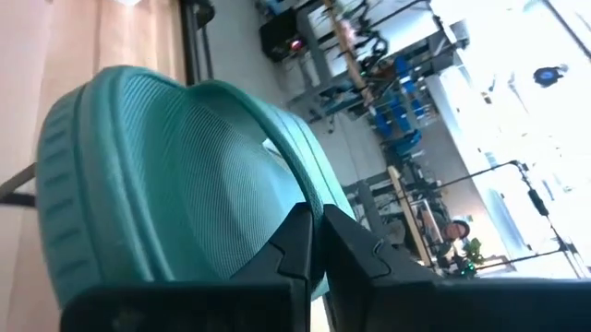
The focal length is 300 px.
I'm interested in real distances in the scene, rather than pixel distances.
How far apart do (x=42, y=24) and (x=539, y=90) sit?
5.188 metres

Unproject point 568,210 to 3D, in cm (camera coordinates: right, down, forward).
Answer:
(357.0, 61.7, 387.8)

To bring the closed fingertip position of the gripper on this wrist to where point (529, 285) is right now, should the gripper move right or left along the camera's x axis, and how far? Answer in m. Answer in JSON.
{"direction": "right", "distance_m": 0.018}

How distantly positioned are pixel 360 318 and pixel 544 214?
11.837ft

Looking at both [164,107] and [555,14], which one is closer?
[164,107]

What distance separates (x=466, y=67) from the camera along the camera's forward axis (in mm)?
4503

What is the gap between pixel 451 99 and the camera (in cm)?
462.3

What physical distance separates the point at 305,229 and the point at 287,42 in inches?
139.18

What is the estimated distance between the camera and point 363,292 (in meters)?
0.065

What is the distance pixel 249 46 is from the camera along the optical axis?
313.7 cm

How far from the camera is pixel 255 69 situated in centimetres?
302.2

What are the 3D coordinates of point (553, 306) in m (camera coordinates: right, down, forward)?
(0.032, 0.018, 0.037)

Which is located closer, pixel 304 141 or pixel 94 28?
pixel 304 141

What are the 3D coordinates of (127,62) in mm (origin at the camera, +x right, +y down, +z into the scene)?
(-213, -130, 384)

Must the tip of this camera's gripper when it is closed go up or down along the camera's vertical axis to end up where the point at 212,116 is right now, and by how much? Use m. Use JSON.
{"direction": "up", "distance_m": 0.041}

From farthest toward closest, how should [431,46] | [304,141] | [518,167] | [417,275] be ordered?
[431,46] → [518,167] → [304,141] → [417,275]

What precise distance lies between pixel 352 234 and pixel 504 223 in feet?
14.786

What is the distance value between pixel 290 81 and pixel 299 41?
19.74 inches

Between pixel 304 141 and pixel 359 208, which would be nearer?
pixel 304 141

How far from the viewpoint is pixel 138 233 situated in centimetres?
8.2

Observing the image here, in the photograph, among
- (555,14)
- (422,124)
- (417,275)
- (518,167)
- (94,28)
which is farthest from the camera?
(422,124)

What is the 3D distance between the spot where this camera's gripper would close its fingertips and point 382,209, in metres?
3.073

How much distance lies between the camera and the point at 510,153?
166.34 inches

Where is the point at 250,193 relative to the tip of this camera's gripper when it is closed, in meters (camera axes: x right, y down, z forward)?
(-0.032, -0.004, 0.040)

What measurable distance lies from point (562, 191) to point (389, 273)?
528.5cm

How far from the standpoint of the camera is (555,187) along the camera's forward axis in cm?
398.7

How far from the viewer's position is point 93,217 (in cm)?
8.1
